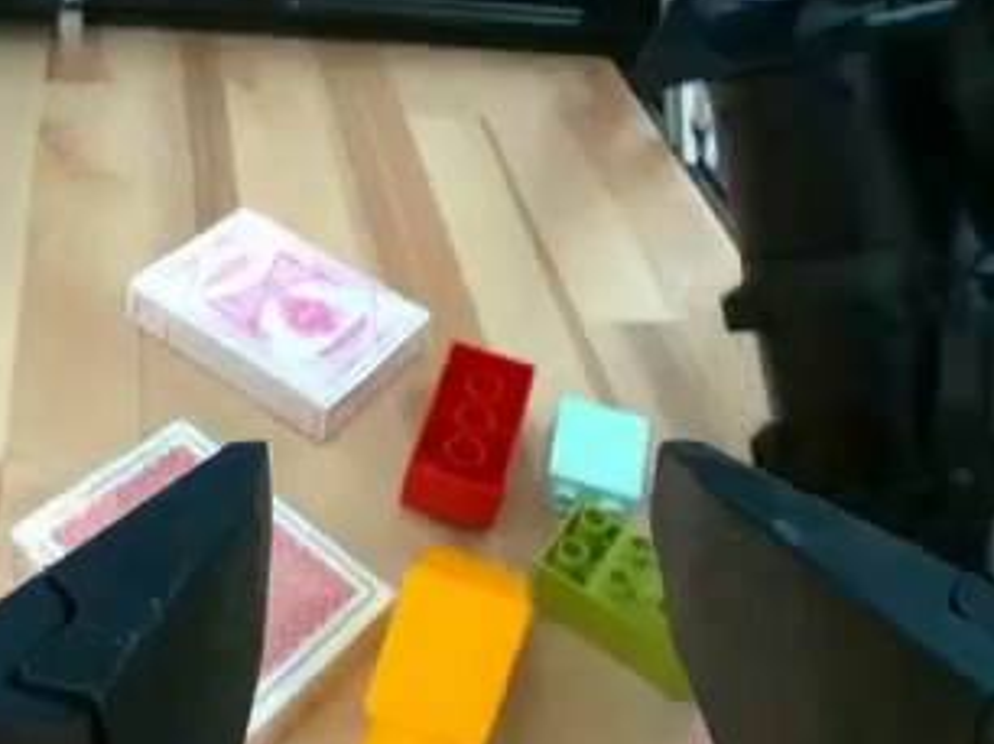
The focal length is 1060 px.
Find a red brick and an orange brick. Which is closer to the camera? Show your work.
Red brick: at (472, 430), depth ≈ 35.0 cm
Orange brick: at (443, 661), depth ≈ 26.0 cm
Depths: 26.0 < 35.0
Closer: orange brick
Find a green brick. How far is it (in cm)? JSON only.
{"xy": [605, 573], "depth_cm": 31.6}
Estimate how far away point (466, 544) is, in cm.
33.8
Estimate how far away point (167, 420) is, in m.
0.36
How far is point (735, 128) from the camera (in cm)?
26.7
